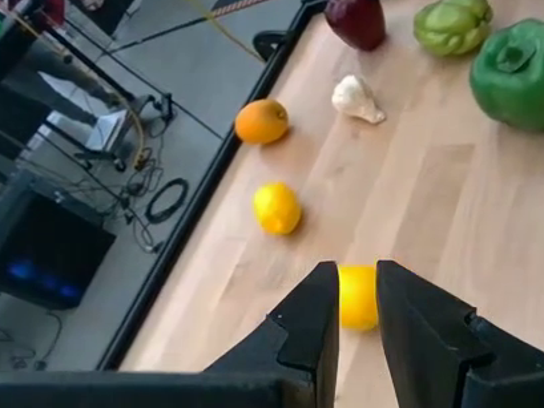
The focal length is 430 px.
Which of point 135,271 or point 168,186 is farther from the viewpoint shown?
point 168,186

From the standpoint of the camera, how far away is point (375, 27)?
54.8cm

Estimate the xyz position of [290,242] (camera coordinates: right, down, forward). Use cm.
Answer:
(2.1, 4.2, 47.3)

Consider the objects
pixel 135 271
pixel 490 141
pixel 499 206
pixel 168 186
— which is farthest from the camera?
pixel 168 186

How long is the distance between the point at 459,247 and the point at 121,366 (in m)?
0.418

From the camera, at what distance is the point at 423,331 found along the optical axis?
0.224 feet

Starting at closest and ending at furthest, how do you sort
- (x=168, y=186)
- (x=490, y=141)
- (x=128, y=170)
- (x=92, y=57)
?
(x=490, y=141)
(x=168, y=186)
(x=128, y=170)
(x=92, y=57)

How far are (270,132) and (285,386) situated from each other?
21.38 inches

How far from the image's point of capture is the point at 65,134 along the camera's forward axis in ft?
10.473

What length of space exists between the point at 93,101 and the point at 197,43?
988 millimetres

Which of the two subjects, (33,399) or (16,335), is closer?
(33,399)

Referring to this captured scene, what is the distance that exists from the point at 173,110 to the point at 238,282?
2961 millimetres

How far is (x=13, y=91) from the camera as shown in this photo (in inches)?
116.71

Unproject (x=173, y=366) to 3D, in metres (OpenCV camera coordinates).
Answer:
(-0.106, 0.178, 0.480)

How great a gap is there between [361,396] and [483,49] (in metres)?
0.302

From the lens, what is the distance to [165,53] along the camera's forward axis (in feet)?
13.391

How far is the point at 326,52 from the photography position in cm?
64.4

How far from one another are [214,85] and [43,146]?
1.240 meters

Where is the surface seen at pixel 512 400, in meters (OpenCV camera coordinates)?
(0.025, 0.021, 0.043)

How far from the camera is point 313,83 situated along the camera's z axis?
0.622 metres

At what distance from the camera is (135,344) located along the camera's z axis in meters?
0.542

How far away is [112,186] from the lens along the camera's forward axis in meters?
3.131

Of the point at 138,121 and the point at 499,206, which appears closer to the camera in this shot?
the point at 499,206
